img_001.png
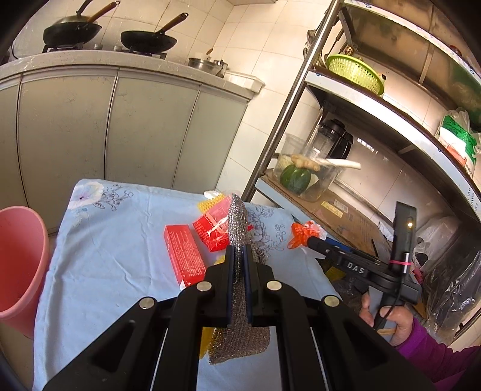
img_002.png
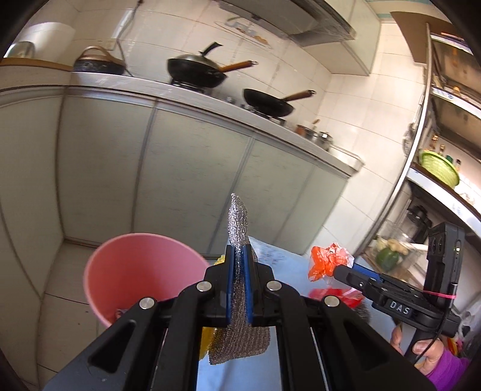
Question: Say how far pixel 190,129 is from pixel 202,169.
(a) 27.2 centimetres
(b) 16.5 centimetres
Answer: (b) 16.5 centimetres

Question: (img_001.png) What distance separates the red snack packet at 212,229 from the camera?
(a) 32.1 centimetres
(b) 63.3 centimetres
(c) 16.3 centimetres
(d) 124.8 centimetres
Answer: (a) 32.1 centimetres

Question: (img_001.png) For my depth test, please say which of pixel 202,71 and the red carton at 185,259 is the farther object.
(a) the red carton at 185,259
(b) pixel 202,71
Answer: (b) pixel 202,71

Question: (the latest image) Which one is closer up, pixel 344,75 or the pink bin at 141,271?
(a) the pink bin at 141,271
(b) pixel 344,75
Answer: (a) the pink bin at 141,271

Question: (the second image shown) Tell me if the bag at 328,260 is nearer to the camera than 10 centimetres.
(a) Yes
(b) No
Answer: (b) No

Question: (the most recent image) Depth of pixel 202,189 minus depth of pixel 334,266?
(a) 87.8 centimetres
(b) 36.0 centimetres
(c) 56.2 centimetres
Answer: (c) 56.2 centimetres

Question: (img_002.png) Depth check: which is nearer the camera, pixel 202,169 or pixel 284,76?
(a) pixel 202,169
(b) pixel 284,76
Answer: (a) pixel 202,169

